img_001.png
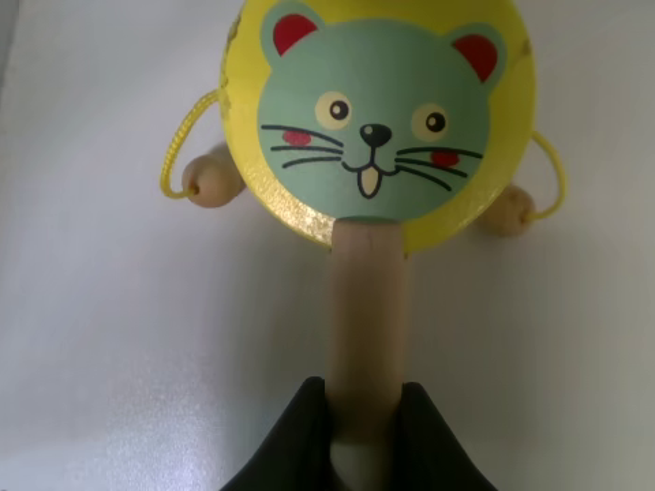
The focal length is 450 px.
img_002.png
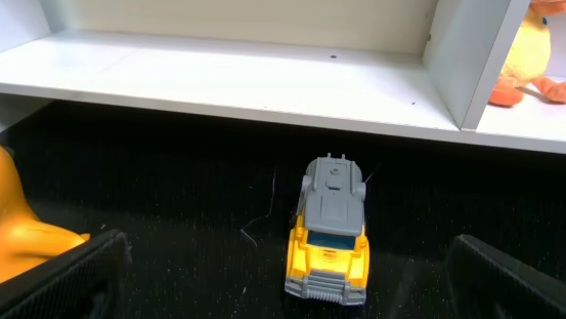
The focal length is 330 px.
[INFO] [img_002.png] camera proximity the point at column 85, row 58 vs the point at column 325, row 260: point at column 325, row 260
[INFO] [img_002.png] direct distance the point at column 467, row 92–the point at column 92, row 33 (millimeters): 493
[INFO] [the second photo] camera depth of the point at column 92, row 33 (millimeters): 472
